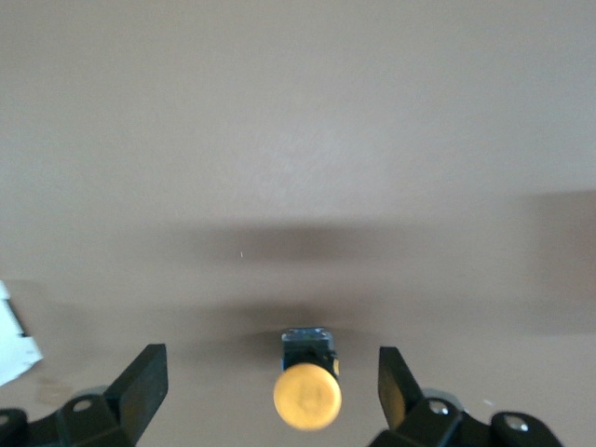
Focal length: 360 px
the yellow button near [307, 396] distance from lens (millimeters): 208
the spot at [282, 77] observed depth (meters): 0.271
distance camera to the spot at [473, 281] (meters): 0.281
